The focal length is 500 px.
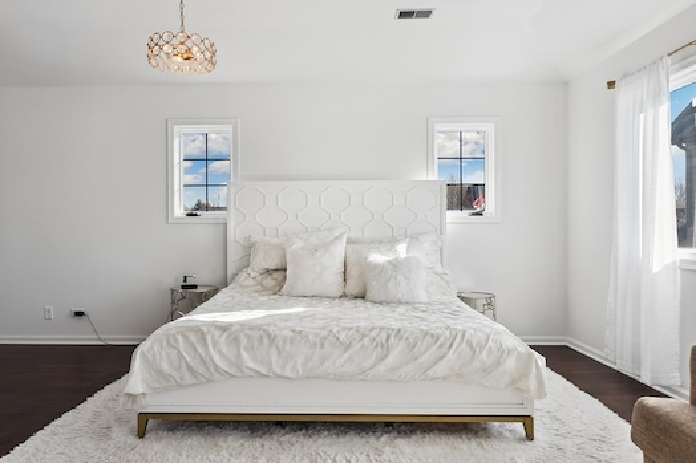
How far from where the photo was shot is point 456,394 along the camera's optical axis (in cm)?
272

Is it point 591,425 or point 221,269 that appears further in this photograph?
point 221,269

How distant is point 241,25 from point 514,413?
3.47m

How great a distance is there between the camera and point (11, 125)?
15.7ft

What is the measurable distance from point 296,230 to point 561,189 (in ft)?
8.44

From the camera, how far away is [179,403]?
271 centimetres

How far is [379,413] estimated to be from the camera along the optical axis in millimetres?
2724

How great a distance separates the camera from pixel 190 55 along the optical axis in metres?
2.86

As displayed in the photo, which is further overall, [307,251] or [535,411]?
[307,251]

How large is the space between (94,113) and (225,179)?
1.41 meters

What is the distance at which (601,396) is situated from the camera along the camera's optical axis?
3355mm

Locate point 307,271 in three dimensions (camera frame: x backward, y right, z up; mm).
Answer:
(-3943, -323, -315)

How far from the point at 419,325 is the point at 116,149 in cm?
359

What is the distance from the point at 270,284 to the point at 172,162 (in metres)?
1.66

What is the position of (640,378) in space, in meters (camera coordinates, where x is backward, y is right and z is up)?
(-3.60, 2.06, -1.04)

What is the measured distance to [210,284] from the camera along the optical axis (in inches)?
190

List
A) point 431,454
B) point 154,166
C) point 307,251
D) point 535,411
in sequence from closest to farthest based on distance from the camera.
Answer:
1. point 431,454
2. point 535,411
3. point 307,251
4. point 154,166

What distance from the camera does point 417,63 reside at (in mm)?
4571

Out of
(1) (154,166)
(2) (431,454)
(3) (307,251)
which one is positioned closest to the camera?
(2) (431,454)

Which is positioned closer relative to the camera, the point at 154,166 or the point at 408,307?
the point at 408,307

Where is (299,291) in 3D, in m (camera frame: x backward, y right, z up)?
(-3.90, -0.38, -0.47)

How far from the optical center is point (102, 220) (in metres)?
4.81

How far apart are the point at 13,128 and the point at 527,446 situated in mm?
5206
